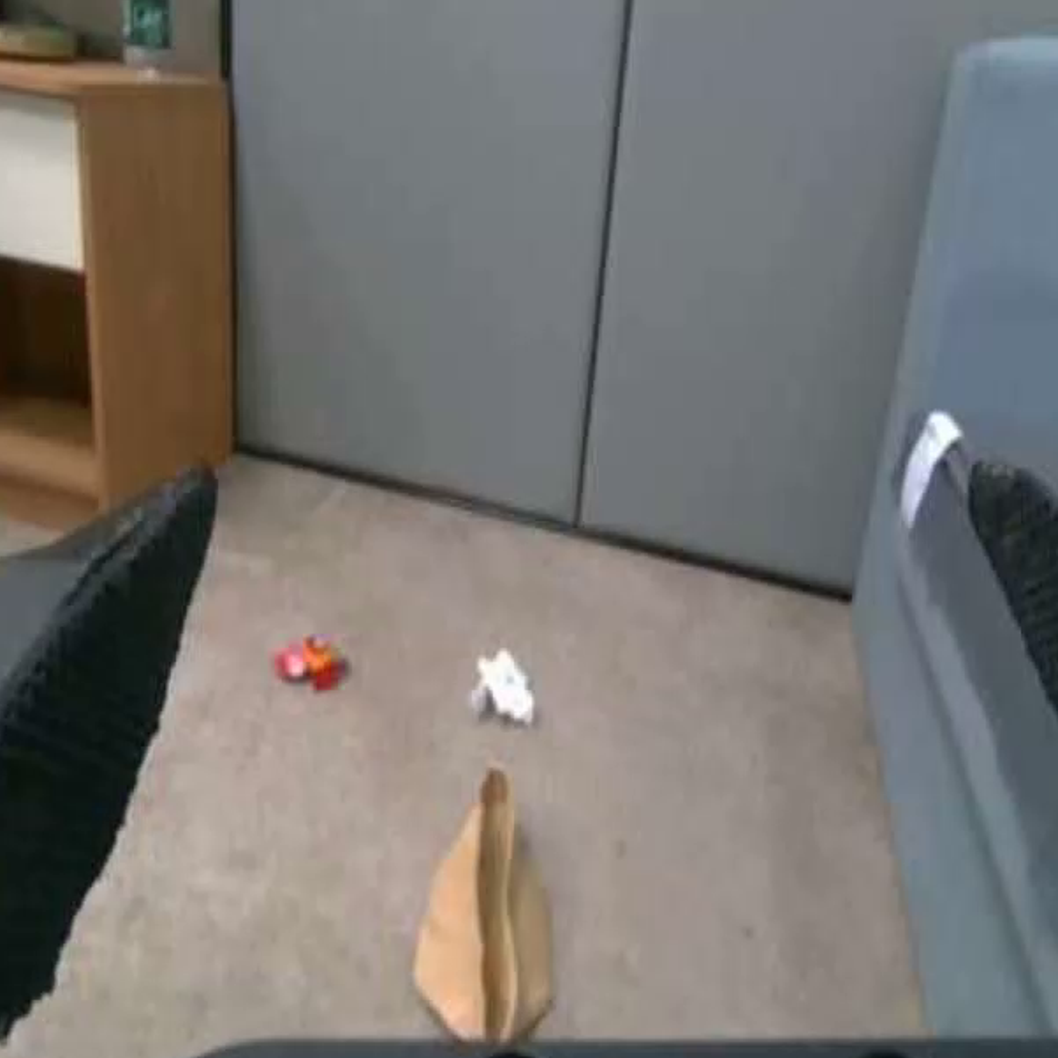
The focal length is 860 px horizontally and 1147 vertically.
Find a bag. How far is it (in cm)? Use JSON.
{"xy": [486, 928], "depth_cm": 64.3}
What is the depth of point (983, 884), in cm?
56.3
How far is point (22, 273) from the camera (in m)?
1.355
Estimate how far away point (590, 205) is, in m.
1.140
